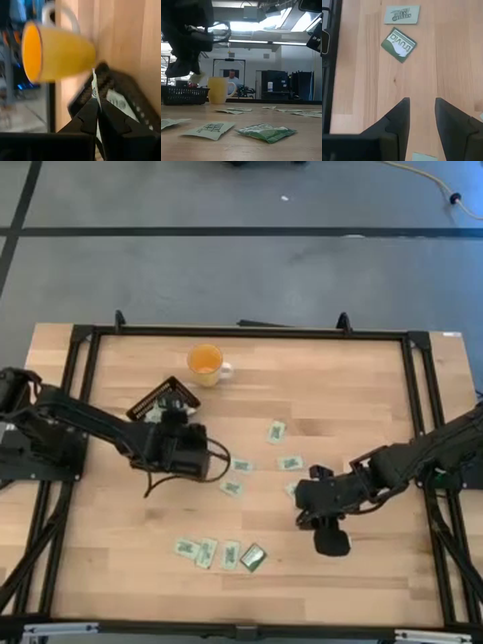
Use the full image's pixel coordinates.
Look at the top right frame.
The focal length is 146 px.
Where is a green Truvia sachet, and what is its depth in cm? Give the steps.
Location: (399, 43)
Endpoints: (391, 54), (406, 35)
Apparent size = sqrt((406 - 391)^2 + (54 - 35)^2) = 24 px
Physical size: about 3.9 cm
Distance = focal length * physical size / apparent size = 146 * 3.9 / 24 = 23.7 cm
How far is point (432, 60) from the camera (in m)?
0.21
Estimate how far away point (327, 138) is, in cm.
3.4
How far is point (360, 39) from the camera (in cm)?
26.4
